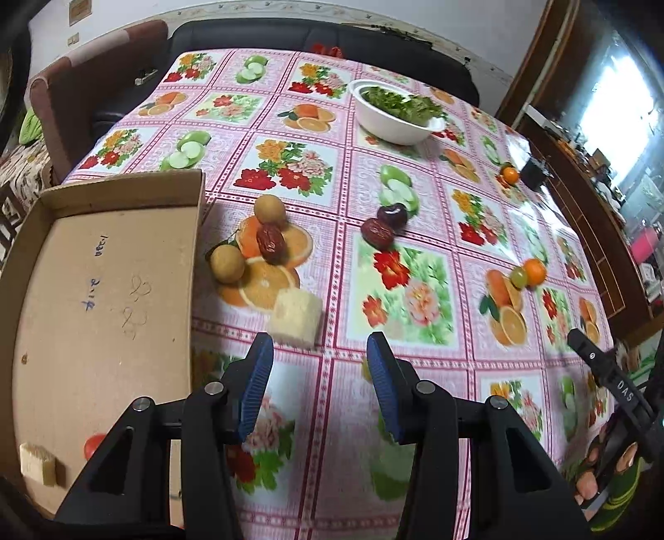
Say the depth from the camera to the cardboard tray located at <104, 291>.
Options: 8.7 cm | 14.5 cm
14.5 cm
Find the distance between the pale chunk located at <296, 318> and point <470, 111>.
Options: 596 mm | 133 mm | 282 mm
596 mm
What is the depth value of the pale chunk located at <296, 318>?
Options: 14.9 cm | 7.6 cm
14.9 cm
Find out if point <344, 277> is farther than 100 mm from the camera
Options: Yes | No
Yes
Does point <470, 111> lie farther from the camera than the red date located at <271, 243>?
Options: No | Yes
Yes
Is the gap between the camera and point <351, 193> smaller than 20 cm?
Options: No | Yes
No
